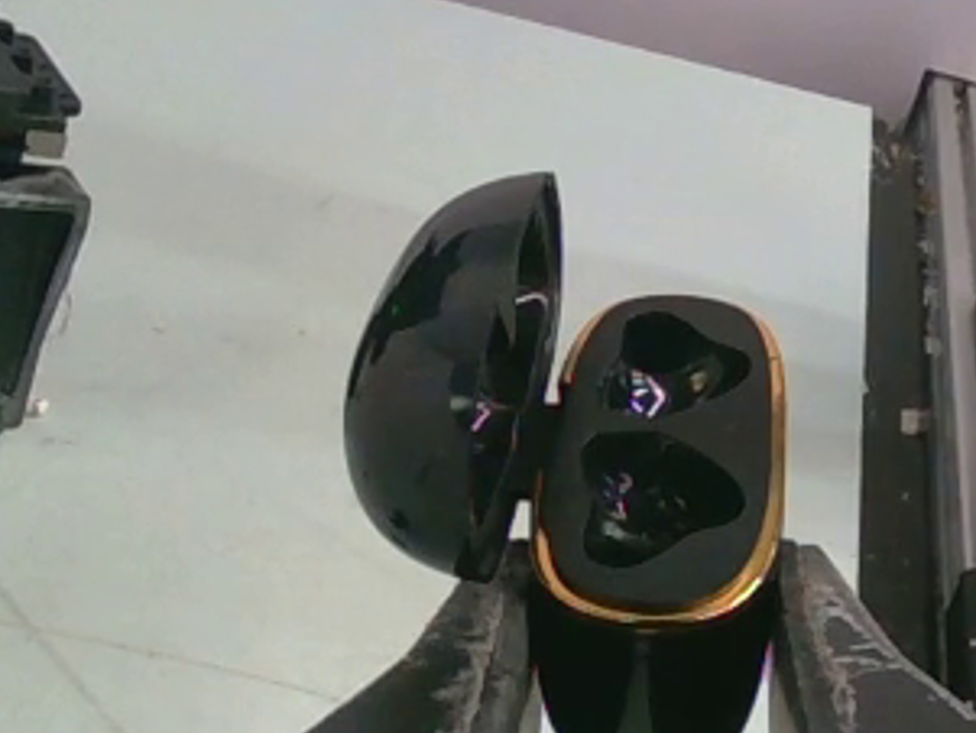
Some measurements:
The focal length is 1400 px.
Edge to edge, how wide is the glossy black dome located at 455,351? About 1.8 cm across.
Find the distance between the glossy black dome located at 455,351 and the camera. It's about 12.0 cm away.
